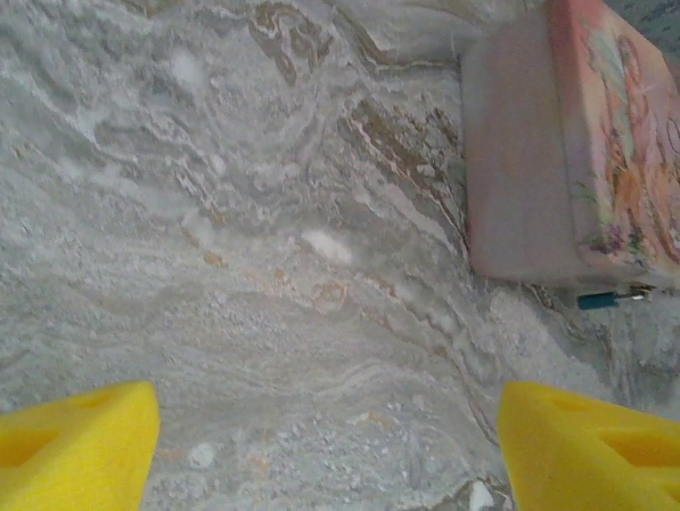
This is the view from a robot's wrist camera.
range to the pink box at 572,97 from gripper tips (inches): 9.4
